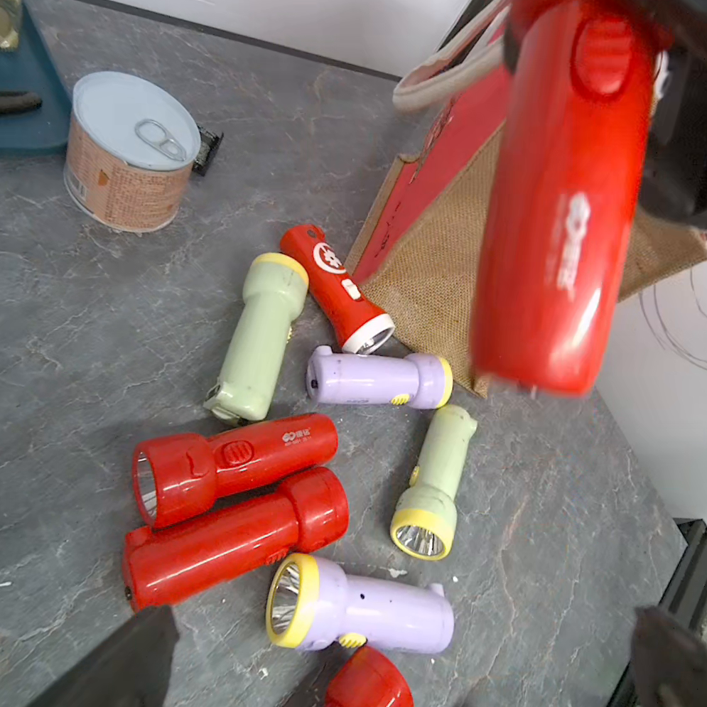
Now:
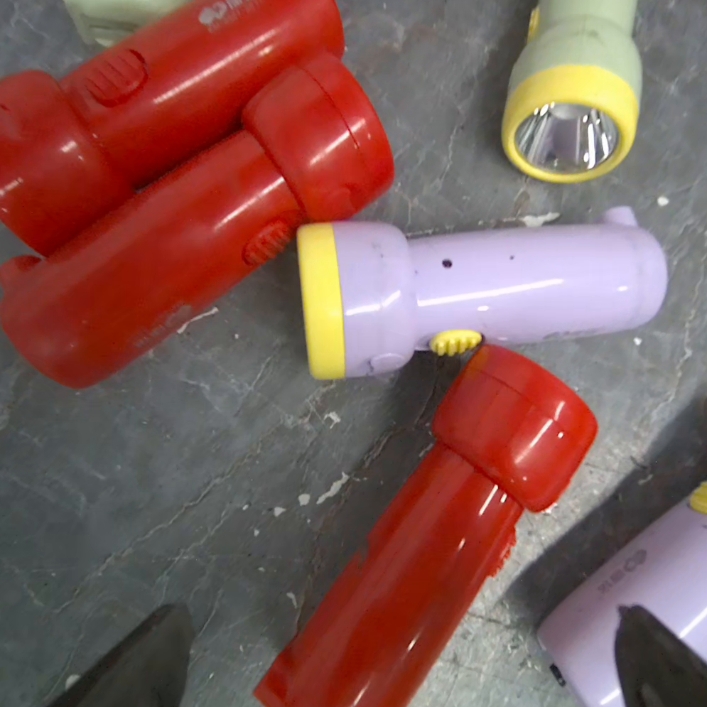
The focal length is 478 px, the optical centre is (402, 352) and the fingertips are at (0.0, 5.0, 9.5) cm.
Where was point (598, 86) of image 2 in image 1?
[438, 525]
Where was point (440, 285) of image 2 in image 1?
[357, 607]
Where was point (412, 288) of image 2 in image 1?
[346, 605]
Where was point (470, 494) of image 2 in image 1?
out of view
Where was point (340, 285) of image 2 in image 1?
[317, 596]
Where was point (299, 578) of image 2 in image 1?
out of view
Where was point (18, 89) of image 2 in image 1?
[196, 445]
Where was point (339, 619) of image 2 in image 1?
out of view
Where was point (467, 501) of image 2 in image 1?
out of view
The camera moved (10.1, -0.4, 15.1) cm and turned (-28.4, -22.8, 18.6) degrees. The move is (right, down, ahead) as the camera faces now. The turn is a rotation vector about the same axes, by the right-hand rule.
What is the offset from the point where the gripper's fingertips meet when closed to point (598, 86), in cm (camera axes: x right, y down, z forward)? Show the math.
In image 1: (438, 525)
Lens distortion: small, but non-square pixels can throw off triangulation
Estimated depth ≈ 15.1 cm
Right of the camera ≈ 6.2 cm
Down from the camera ≈ -7.9 cm
Offset = (right, down, depth) - fingertips = (6.2, -7.9, 15.1) - (0.0, 5.0, 9.5) = (6.2, -12.9, 5.6) cm
Would closing now pinch that exact spot? no
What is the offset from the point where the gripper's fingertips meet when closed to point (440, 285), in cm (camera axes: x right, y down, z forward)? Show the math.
In image 1: (357, 607)
Lens distortion: small
Without the rotation = (357, 607) rotated by (28.4, 22.8, -18.6) degrees = (590, 328)
Disparity in x = 590 - 440 = 150 px
Pixels from centre = 590 - 402 = 188 px
Depth = (focal length × move right - pixels from centre × move ahead) / disparity = (478 × 10.1 - 188 × 15.1) / 150 = (4827.8 - 2838.8) / 150 = 1989 / 150 = 13.3 cm
Right of the camera ≈ 1.1 cm
Down from the camera ≈ -1.7 cm
Offset = (right, down, depth) - fingertips = (1.1, -1.7, 13.3) - (0.0, 5.0, 9.5) = (1.1, -6.7, 3.8) cm
Would closing now pinch that exact spot? no
